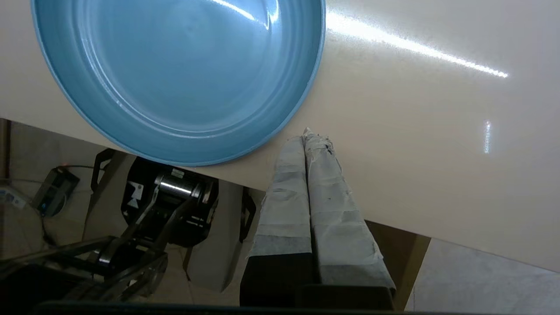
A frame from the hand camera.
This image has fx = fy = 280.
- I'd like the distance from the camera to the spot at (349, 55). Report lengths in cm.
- 21.5cm.
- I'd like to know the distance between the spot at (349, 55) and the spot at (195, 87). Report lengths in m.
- 0.121m.
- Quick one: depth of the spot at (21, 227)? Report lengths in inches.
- 50.8in.
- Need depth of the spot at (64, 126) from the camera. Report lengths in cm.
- 23.1cm.
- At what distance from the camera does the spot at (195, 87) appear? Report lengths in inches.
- 8.7in.
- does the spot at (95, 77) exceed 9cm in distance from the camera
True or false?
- True.
